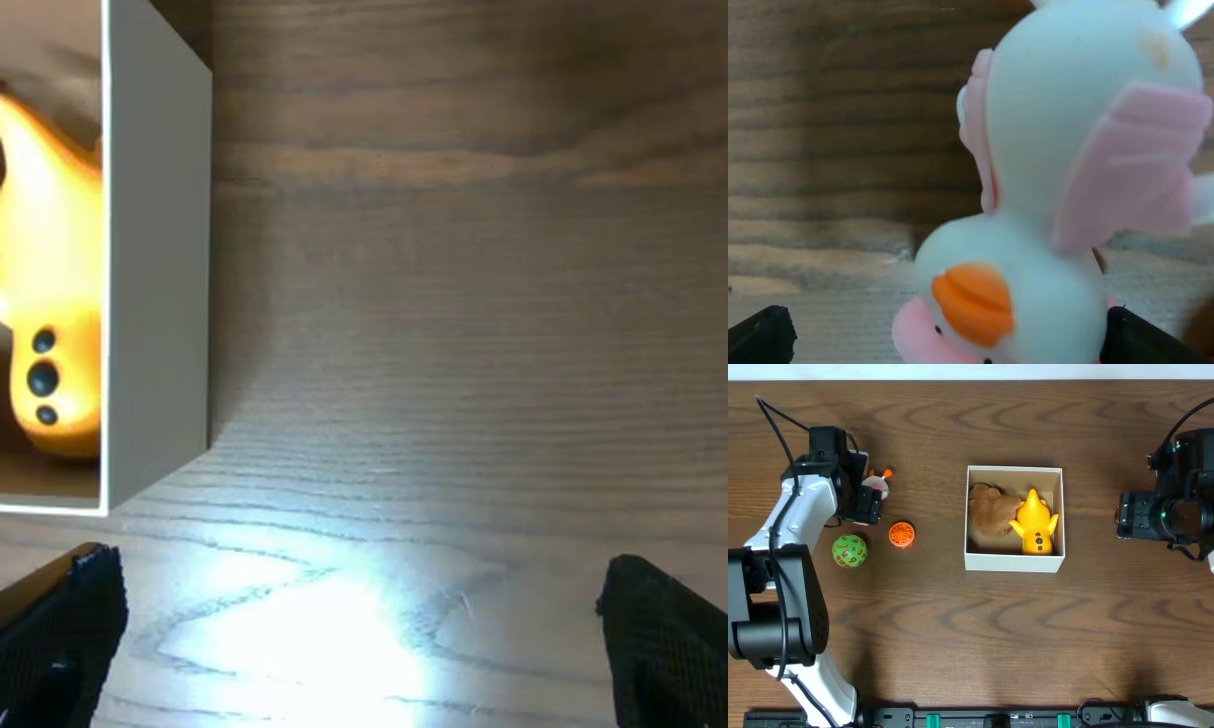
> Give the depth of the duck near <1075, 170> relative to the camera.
7.4 cm
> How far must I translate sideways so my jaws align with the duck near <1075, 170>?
2.8 cm to the right
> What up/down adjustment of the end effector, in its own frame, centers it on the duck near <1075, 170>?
4.4 cm up
